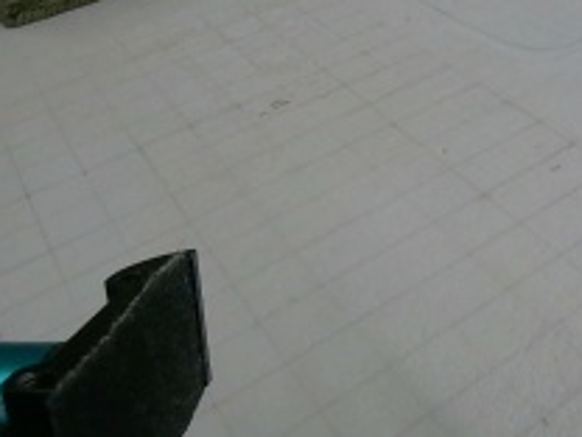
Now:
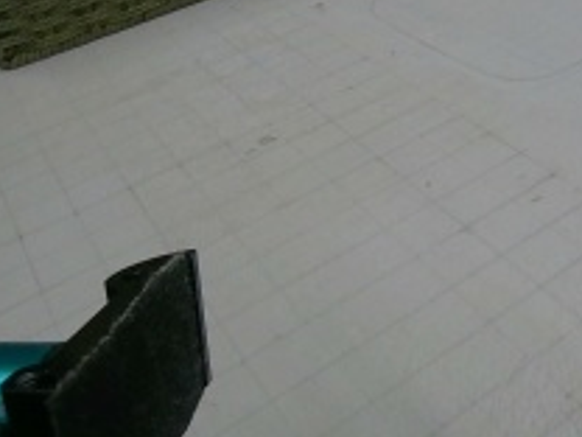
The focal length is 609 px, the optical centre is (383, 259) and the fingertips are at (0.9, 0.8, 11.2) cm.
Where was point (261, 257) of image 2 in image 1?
[274, 220]
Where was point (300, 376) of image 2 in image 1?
[316, 339]
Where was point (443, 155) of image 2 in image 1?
[460, 122]
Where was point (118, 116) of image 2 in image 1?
[127, 76]
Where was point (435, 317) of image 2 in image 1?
[452, 283]
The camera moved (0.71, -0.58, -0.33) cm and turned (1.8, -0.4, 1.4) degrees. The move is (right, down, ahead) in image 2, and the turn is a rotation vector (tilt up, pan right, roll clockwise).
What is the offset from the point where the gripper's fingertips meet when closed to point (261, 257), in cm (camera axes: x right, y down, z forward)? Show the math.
In image 1: (274, 220)
Lens distortion: small
With the camera's turn undone = (274, 220) rotated by (-1.8, 0.4, -1.4) degrees = (278, 242)
Parallax in x = 278 − 261 = 17 px
Pixels from centre = 278 − 383 = -105 px
Depth = (focal length × move right − pixels from centre × move ahead) / parallax = (609 × 0.71 − (-105) × (-0.33)) / 17 = (432.39 − 34.65) / 17 = 397.74 / 17 = 23.4 cm
Right of the camera = (x − centre x) × depth / focal length = (261 − 383) × 23.4 / 609 = -4.7 cm
Down from the camera = (y − centre y) × depth / focal length = (257 − 259) × 23.4 / 609 = -0.1 cm
Offset = (right, down, depth) − fingertips = (-4.7, -0.1, 23.4) − (0.9, 0.8, 11.2) = (-5.6, -0.9, 12.2) cm
Would the fingertips close on that exact spot? no
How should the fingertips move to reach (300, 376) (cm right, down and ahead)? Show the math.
In image 1: (316, 339)
Lens distortion: small
With the camera's turn undone = (316, 339) rotated by (-1.8, 0.4, -1.4) degrees = (322, 360)
Parallax in x = 322 − 300 = 22 px
Pixels from centre = 322 − 383 = -61 px
Depth = (focal length × move right − pixels from centre × move ahead) / parallax = (609 × 0.71 − (-61) × (-0.33)) / 22 = (432.39 − 20.13) / 22 = 412.26 / 22 = 18.7 cm
Right of the camera = (x − centre x) × depth / focal length = (300 − 383) × 18.7 / 609 = -2.5 cm
Down from the camera = (y − centre y) × depth / focal length = (376 − 259) × 18.7 / 609 = 3.6 cm
Offset = (right, down, depth) − fingertips = (-2.5, 3.6, 18.7) − (0.9, 0.8, 11.2) = (-3.4, 2.8, 7.5) cm
Would the fingertips close on that exact spot? no
